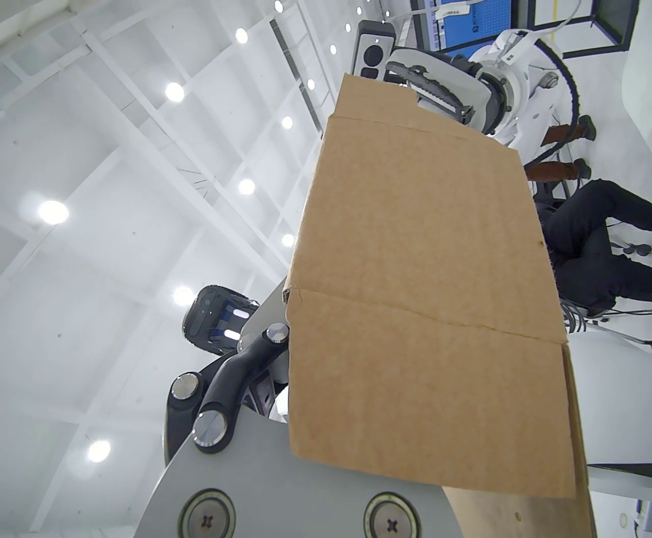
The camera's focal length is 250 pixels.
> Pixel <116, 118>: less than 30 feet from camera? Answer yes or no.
yes
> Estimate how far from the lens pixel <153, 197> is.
Seen from the camera, pixel <153, 197> lies at a depth of 13.5 feet.
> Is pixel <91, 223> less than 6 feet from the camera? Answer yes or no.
no
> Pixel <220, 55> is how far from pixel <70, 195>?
Going straight from pixel <70, 195> to pixel <220, 55> covers 11.5 feet.
